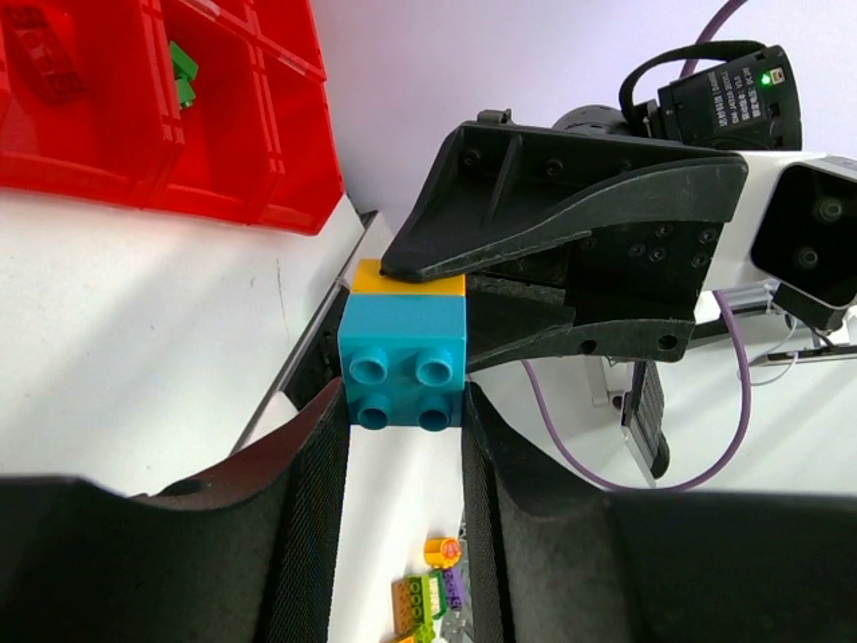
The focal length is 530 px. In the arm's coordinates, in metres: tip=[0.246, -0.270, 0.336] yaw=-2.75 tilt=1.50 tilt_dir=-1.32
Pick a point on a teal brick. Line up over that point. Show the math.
Teal brick: at (402, 359)
Spot straight below the gripper: left of the picture
Offset right in the picture ≈ -0.022 m, ignoring height (the point only appears right of the landing spot because of the viewpoint)
Offset up in the picture ≈ -0.004 m
Picture right, in the arm's axes = (cos(yaw), sin(yaw)) = (cos(-2.75), sin(-2.75)) = (-0.924, -0.382)
Picture up, in the arm's axes = (-sin(yaw), cos(yaw)) = (0.382, -0.924)
Move = offset right · picture right + offset up · picture up = -0.022 · (-0.924, -0.382) + (-0.004) · (0.382, -0.924) = (0.019, 0.012) m
New position = tip + move = (0.246, -0.270) + (0.019, 0.012) = (0.265, -0.258) m
Length of the move = √(0.019² + 0.012²) = 0.022 m
Already lined up (within 0.02 m)? 0.022 ≥ 0.02, so no
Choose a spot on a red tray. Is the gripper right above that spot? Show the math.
Red tray: at (275, 161)
Spot straight below the gripper: left of the picture
Offset right in the picture ≈ 0.130 m
Offset up in the picture ≈ 0.336 m
Picture right, in the arm's axes = (cos(yaw), sin(yaw)) = (cos(-2.75), sin(-2.75)) = (-0.924, -0.382)
Picture up, in the arm's axes = (-sin(yaw), cos(yaw)) = (0.382, -0.924)
Move = offset right · picture right + offset up · picture up = 0.130 · (-0.924, -0.382) + 0.336 · (0.382, -0.924) = (0.008, -0.360) m
New position = tip + move = (0.246, -0.270) + (0.008, -0.360) = (0.254, -0.630) m
Length of the move = √(0.008² + (-0.360)²) = 0.360 m
Lined up (within 0.02 m)? 0.360 ≥ 0.02, so no
